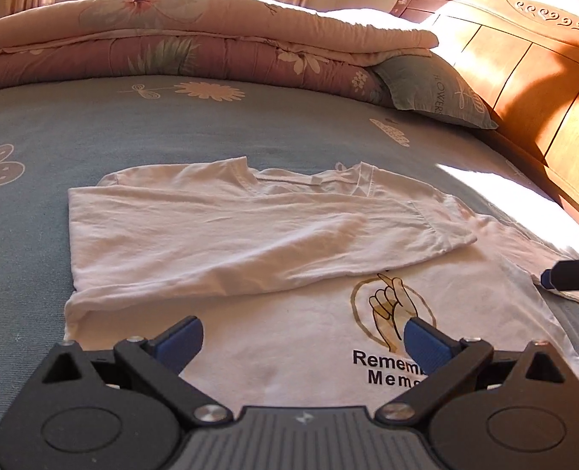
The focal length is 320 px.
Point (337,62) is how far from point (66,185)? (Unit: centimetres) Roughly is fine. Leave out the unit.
77
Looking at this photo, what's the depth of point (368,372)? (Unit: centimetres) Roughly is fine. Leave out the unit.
19
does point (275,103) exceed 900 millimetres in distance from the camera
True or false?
False.
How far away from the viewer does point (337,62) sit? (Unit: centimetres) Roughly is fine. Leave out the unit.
79
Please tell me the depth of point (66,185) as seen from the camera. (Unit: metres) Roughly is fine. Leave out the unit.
0.26
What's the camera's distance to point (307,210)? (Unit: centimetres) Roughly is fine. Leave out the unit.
33
